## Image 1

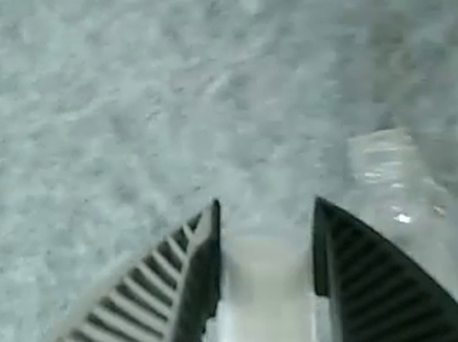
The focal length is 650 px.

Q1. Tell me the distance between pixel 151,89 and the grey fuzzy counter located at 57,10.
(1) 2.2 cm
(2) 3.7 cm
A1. 2

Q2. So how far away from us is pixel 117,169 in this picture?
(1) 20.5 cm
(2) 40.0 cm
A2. 1

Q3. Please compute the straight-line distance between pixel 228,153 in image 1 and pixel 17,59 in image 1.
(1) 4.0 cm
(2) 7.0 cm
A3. 2

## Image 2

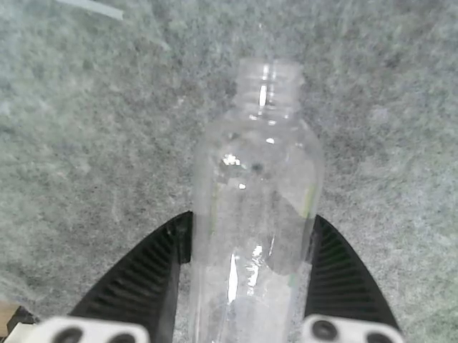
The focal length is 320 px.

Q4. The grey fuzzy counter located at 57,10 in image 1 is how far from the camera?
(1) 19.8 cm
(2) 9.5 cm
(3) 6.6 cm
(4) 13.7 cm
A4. 1

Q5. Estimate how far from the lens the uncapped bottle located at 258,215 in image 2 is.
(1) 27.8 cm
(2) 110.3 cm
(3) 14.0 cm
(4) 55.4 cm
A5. 3

